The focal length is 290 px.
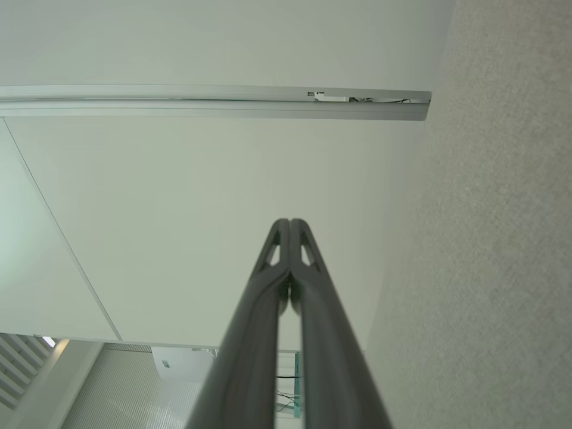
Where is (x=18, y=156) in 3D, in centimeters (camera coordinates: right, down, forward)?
(-71.3, -15.5, 77.1)

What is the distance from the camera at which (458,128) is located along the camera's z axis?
26.1cm

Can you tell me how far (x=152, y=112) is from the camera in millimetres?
668

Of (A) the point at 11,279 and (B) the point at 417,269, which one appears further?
(A) the point at 11,279

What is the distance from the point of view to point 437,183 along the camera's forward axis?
30.2 centimetres

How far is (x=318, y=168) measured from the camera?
72.7cm

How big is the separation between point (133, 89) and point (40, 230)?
599 millimetres

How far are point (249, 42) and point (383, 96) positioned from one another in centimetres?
30.0

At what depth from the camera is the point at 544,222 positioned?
0.520 feet

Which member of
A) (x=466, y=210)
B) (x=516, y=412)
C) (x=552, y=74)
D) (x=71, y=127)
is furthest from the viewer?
(x=71, y=127)

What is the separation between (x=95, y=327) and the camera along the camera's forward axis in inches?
46.41

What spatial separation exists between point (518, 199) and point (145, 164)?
77.9cm

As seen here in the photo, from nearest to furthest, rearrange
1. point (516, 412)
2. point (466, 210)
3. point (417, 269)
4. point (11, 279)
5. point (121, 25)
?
point (516, 412)
point (466, 210)
point (417, 269)
point (121, 25)
point (11, 279)

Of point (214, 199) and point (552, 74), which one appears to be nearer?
point (552, 74)

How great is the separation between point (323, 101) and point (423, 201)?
39.3 cm

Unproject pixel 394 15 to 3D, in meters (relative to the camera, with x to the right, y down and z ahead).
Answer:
(0.202, -0.374, 0.529)

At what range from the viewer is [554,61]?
0.497 ft

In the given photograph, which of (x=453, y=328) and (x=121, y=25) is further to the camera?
(x=121, y=25)

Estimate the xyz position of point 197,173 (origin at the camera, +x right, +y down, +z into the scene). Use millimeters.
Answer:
(-227, -107, 756)

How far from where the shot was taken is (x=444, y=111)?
0.984 ft

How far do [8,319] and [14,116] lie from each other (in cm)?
96.3

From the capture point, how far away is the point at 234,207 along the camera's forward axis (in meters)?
0.81
